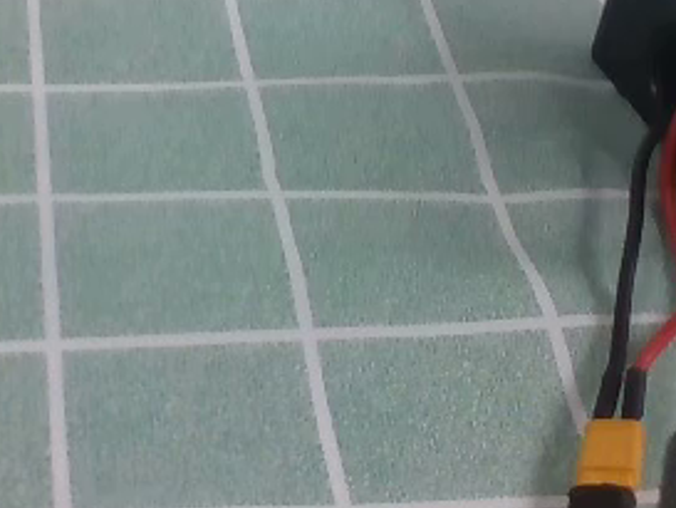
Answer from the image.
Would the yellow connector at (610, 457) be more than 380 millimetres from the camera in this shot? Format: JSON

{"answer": false}

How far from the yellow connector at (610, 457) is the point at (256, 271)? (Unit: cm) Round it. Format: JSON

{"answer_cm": 8}

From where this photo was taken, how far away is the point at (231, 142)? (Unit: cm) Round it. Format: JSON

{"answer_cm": 32}

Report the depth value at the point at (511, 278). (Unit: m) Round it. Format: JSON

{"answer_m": 0.30}

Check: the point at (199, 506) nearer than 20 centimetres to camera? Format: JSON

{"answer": false}

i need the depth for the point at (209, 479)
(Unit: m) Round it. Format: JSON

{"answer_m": 0.26}

